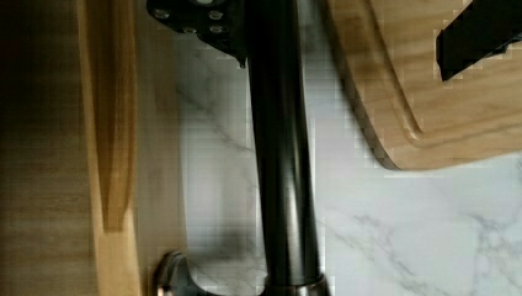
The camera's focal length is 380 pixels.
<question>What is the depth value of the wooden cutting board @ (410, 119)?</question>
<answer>Somewhere near 22.5 cm.</answer>
